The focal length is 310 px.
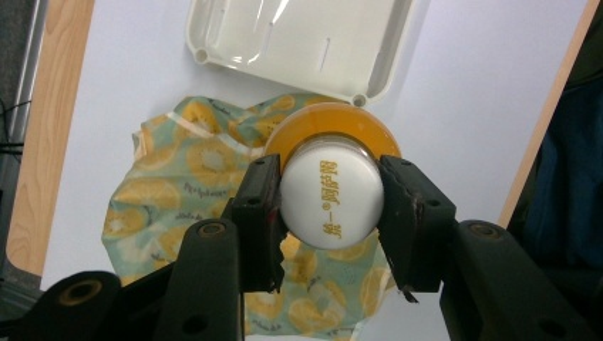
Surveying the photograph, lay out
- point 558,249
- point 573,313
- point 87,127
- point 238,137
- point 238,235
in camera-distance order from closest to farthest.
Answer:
point 573,313 → point 238,235 → point 238,137 → point 87,127 → point 558,249

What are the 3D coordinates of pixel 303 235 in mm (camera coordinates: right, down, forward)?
(1, 20, 96)

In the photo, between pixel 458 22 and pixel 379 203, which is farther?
pixel 458 22

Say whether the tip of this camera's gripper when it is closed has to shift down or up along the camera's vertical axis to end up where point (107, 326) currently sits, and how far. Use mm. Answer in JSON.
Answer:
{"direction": "down", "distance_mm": 19}

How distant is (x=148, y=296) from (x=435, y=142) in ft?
1.041

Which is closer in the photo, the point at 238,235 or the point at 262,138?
the point at 238,235

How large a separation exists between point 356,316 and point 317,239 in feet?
0.684

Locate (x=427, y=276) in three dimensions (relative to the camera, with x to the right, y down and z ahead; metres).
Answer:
(0.032, 0.027, 0.079)

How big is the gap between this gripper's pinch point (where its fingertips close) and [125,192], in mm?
207

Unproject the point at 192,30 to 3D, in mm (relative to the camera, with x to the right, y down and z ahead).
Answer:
(-109, -141, 309)

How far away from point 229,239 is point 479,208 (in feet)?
1.088

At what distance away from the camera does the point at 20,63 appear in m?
1.039

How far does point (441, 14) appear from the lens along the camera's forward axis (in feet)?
1.022

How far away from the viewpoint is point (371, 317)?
351mm

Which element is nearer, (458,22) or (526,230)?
(458,22)

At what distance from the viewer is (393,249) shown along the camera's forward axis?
0.291 feet

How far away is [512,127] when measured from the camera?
0.316 metres

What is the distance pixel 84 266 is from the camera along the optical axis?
38.8 cm

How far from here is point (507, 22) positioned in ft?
1.002

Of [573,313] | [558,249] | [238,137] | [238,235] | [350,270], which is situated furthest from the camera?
[558,249]

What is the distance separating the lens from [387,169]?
9.7 cm

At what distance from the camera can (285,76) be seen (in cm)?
33.0

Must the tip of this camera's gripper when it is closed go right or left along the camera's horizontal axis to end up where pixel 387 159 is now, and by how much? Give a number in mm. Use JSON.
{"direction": "right", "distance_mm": 19}

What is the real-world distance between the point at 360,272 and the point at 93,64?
1.240 feet

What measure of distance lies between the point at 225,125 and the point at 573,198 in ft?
1.338

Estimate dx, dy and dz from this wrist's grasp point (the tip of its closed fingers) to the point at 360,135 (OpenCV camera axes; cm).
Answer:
(1.2, -2.1, 0.2)
